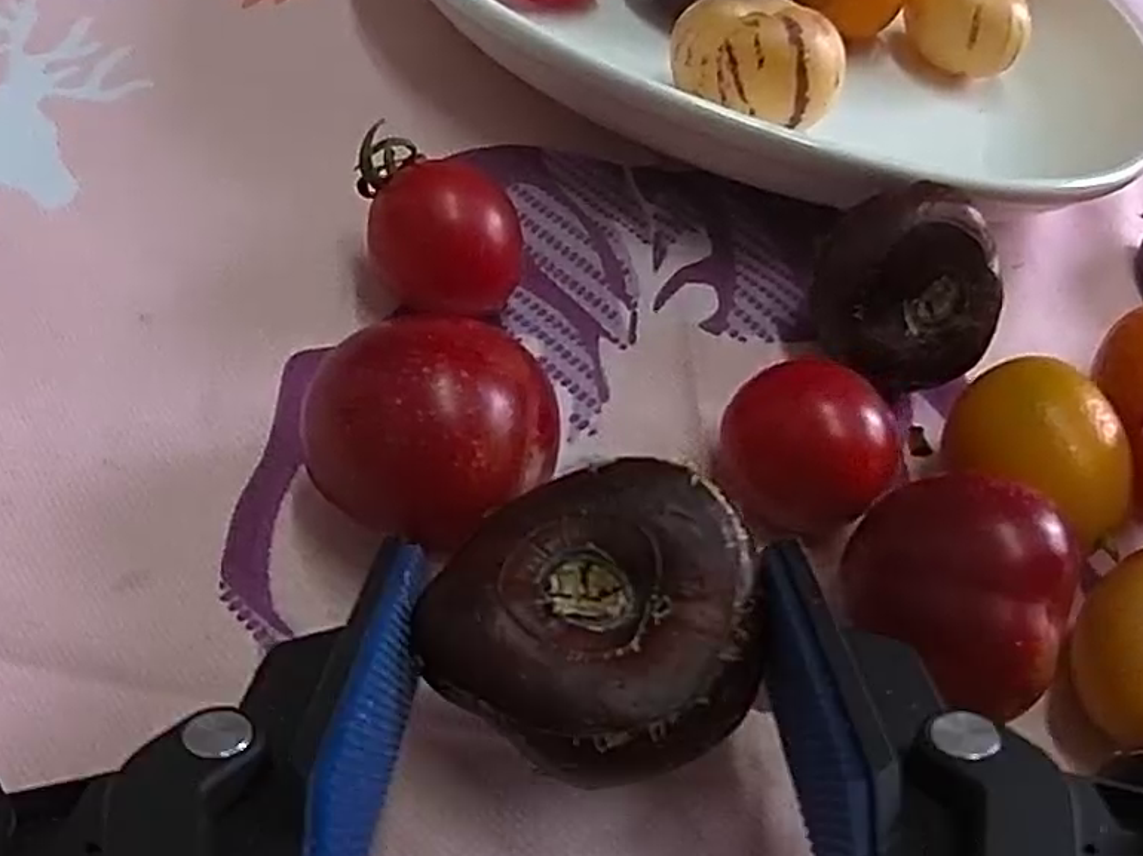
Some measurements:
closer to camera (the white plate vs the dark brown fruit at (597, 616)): the dark brown fruit
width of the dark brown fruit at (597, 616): 4.0 centimeters
